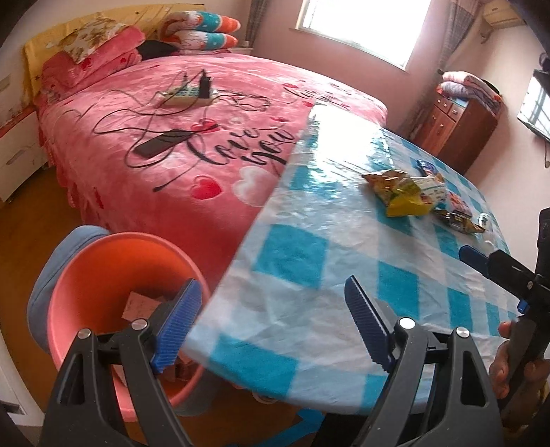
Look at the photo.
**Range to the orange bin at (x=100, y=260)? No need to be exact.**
21 cm.

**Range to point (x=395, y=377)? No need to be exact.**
4 cm.

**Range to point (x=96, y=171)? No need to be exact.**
36 cm.

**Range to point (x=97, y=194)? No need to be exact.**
36 cm.

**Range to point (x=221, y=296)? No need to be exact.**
15 cm.

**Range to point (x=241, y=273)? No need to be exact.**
17 cm.

